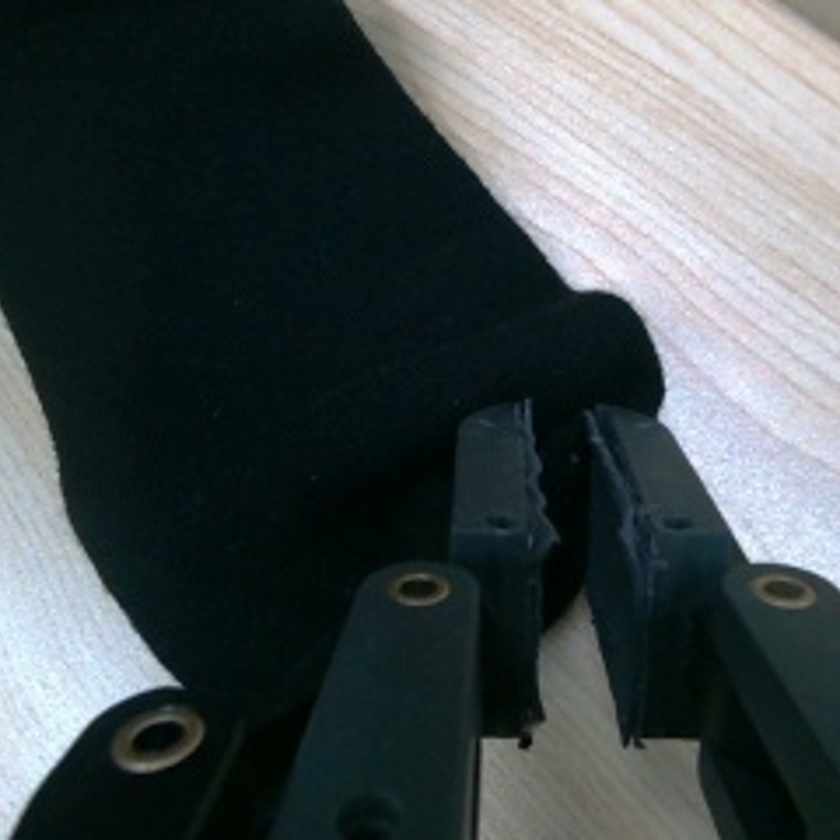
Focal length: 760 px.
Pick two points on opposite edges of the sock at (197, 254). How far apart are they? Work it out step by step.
Real span: about 7.7 cm
Endpoints: (39, 388), (398, 87)
Apparent span = sqrt((398 - 39)^2 + (388 - 87)^2) = 468 px
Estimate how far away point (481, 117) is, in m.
0.138
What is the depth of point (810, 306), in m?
0.120
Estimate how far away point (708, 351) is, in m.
0.121
